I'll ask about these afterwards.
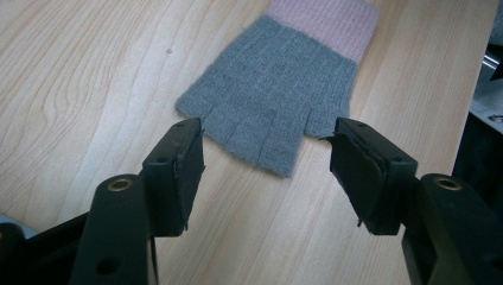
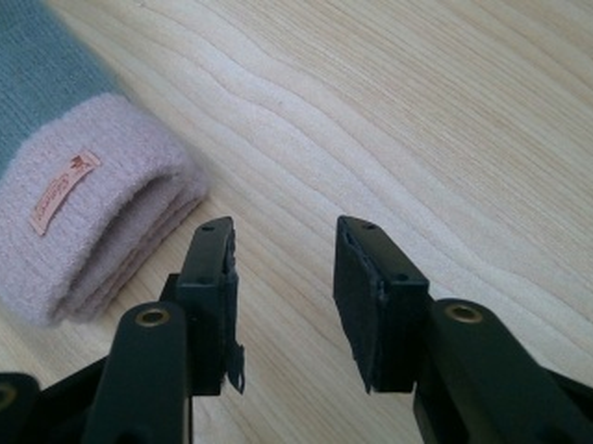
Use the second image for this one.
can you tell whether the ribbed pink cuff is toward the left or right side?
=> left
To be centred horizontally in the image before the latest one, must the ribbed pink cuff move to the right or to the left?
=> left
